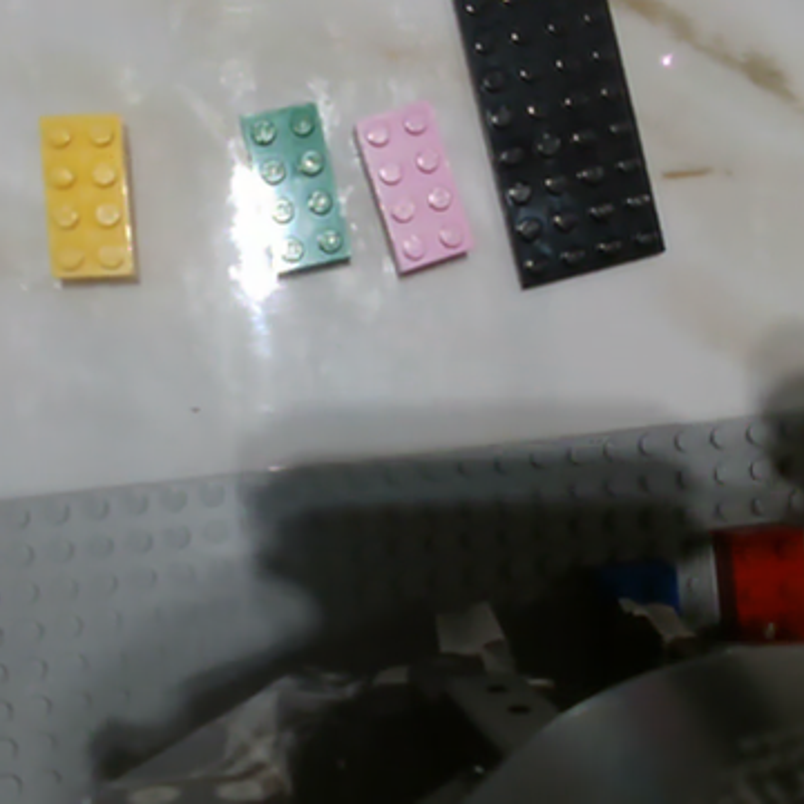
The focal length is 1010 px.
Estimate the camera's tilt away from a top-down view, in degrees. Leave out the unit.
7
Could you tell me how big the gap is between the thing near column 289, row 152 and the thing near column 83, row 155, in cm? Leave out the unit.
2.3
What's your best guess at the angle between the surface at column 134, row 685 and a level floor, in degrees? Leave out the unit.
0
